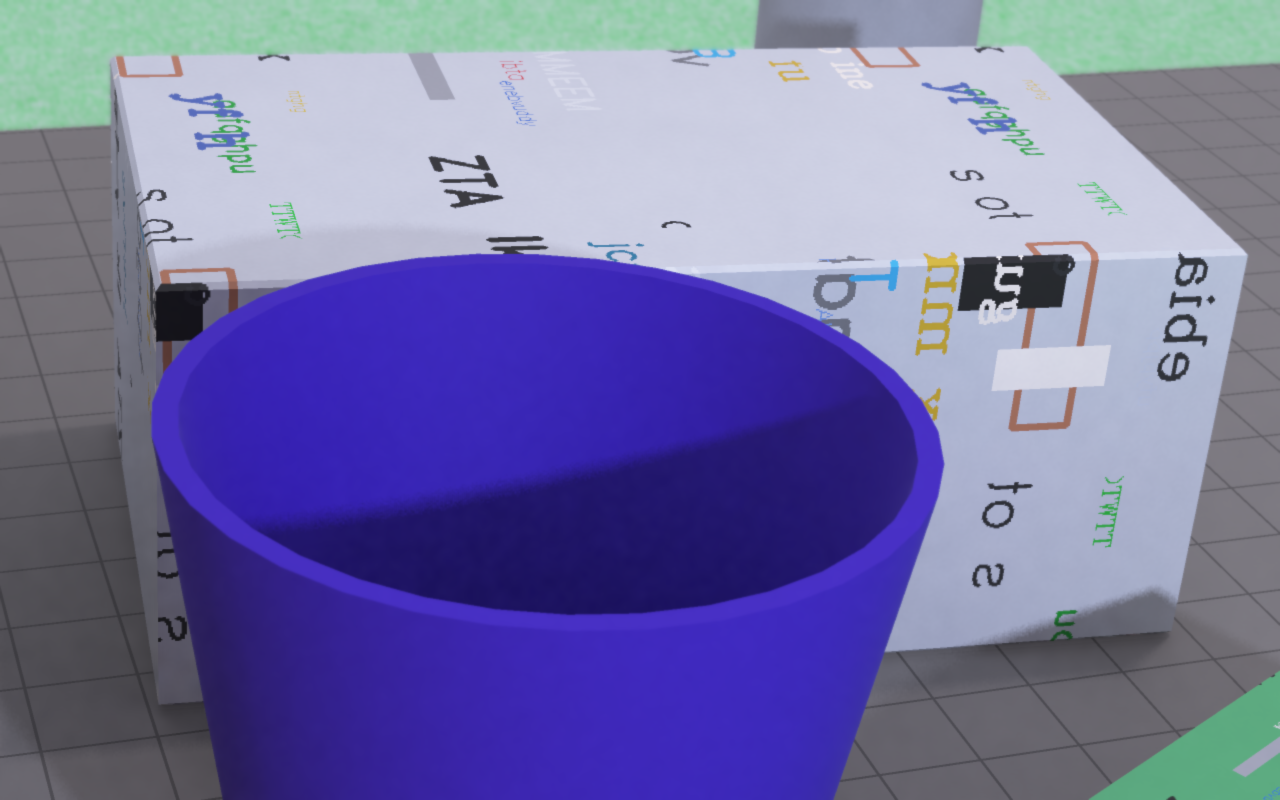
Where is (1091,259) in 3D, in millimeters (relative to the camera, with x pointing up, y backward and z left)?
(21, -394, -68)

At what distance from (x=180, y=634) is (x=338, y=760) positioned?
0.11 meters

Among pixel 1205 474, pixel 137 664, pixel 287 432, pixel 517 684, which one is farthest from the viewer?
pixel 1205 474

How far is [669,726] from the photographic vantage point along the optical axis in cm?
27.2

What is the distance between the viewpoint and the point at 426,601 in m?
0.26

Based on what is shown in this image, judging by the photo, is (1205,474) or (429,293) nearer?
(429,293)

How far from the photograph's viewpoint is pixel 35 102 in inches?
112.63

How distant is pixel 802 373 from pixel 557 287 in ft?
0.11

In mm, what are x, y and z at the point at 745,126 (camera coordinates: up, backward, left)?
(45, -429, -17)

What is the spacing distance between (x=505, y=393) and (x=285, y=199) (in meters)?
0.06

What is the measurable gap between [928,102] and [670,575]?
0.13 metres

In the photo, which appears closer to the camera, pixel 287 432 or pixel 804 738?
pixel 804 738

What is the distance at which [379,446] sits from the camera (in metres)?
0.34

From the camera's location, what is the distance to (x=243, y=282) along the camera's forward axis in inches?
14.25

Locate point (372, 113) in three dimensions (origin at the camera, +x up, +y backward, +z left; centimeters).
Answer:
(4.6, -42.2, 4.3)

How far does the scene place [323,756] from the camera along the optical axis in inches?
11.05

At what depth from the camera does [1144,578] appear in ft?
1.39

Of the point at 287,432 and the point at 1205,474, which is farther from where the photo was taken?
the point at 1205,474

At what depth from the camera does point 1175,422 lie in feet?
1.35

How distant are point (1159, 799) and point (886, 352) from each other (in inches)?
3.47

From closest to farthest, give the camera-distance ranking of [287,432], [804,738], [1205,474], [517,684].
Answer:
[517,684] → [804,738] → [287,432] → [1205,474]

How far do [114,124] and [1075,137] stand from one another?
160 millimetres

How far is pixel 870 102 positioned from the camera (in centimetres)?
44.4
